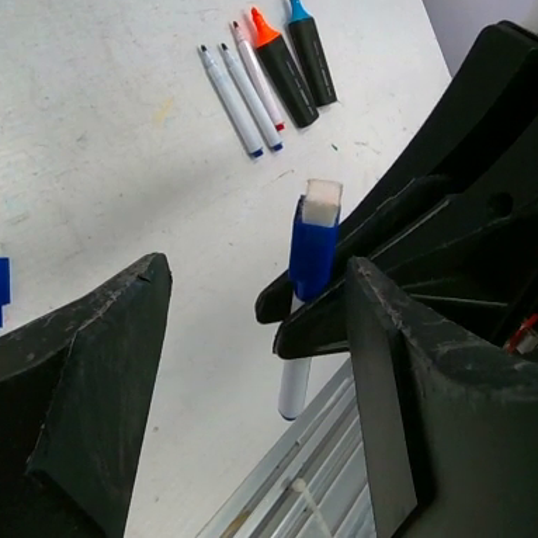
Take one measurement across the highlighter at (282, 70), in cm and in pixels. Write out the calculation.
True size ≈ 9.8 cm
Endpoints: (251, 11), (311, 124)
Size in the image = √((311 - 251)² + (124 - 11)²) = 128 px
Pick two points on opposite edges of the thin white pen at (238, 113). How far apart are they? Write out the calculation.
True size ≈ 8.5 cm
Endpoints: (204, 45), (259, 154)
Size in the image = √((259 - 204)² + (154 - 45)²) = 122 px
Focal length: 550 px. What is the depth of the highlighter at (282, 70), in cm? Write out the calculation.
Distance from the camera = focal length × true size / size in the image = 550 × 9.8 / 128 = 42.1 cm
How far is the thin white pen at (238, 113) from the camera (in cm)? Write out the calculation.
Distance from the camera = focal length × true size / size in the image = 550 × 8.5 / 122 = 38.3 cm
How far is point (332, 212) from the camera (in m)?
0.148
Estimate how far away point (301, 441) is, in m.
0.397
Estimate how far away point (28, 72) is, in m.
0.298
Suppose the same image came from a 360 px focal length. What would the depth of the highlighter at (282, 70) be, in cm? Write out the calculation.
Distance from the camera = focal length × true size / size in the image = 360 × 9.8 / 128 = 27.6 cm
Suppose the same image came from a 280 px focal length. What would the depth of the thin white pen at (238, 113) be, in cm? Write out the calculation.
Distance from the camera = focal length × true size / size in the image = 280 × 8.5 / 122 = 19.5 cm
